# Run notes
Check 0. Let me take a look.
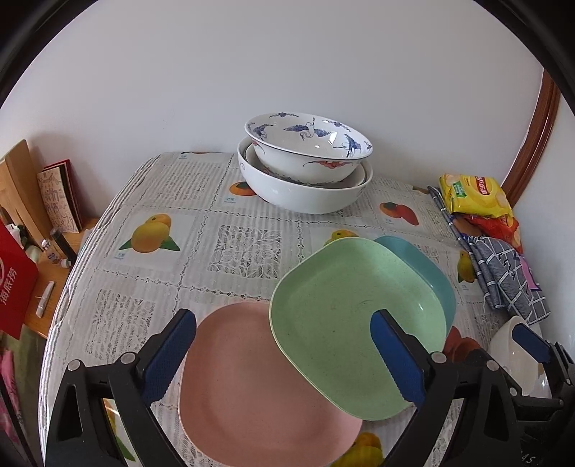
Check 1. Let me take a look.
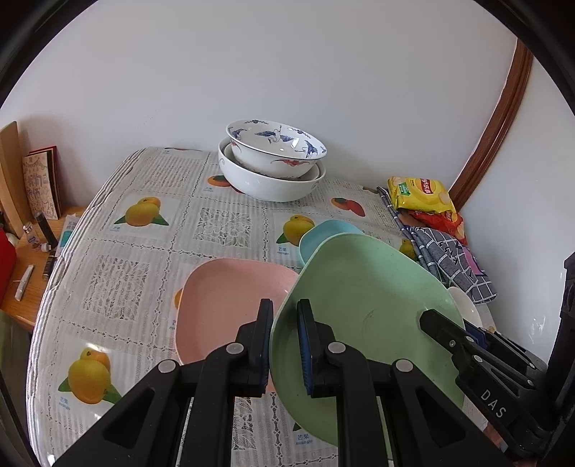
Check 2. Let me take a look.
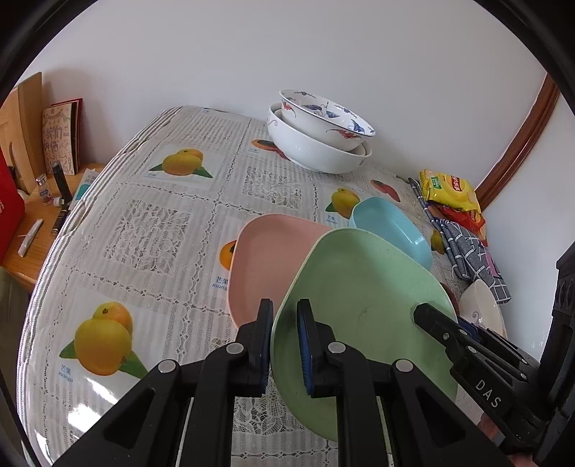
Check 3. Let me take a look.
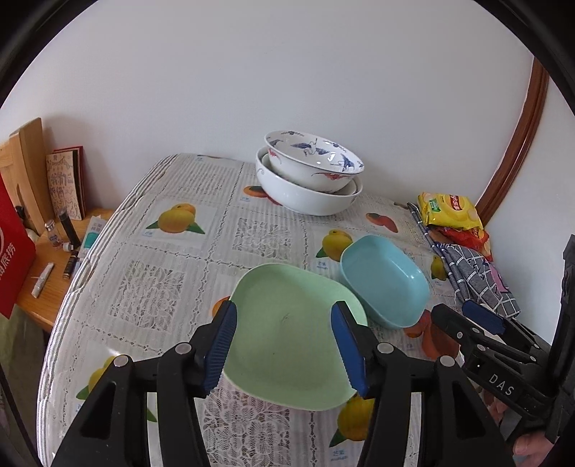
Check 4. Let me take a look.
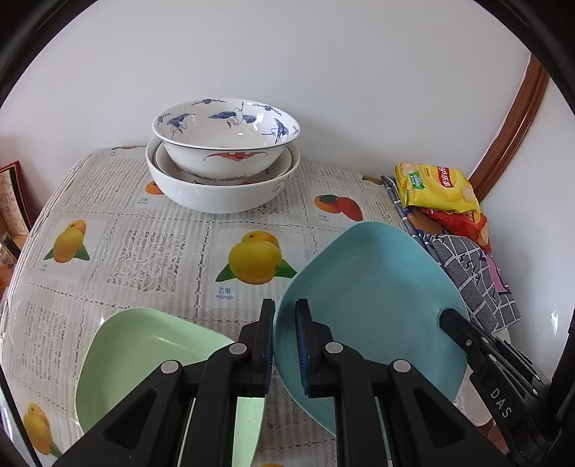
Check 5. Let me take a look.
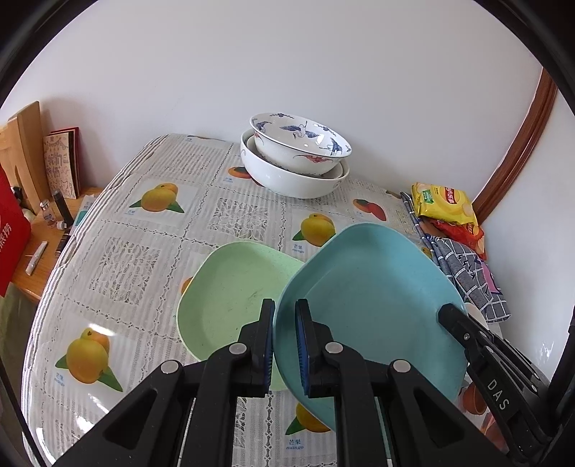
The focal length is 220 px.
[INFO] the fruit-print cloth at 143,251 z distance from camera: 0.23 metres
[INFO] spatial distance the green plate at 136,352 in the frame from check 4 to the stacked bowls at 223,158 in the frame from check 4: 0.19 metres
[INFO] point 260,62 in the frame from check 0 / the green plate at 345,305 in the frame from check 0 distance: 0.39 metres
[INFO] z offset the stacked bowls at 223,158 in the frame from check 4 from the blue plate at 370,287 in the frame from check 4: 0.04 metres
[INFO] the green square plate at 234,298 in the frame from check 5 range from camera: 0.23 metres
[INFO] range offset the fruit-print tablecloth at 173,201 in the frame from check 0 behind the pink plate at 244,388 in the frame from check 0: 0.14 metres
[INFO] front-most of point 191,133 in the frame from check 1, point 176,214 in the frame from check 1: point 176,214 in the frame from check 1
